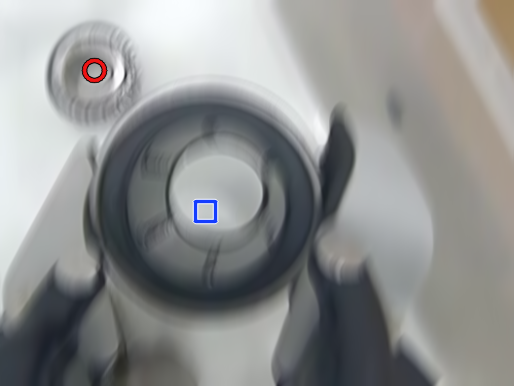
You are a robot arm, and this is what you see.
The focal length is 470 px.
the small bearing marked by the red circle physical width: 37 millimetres
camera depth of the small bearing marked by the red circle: 197 millimetres
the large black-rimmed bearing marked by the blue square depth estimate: 184 millimetres
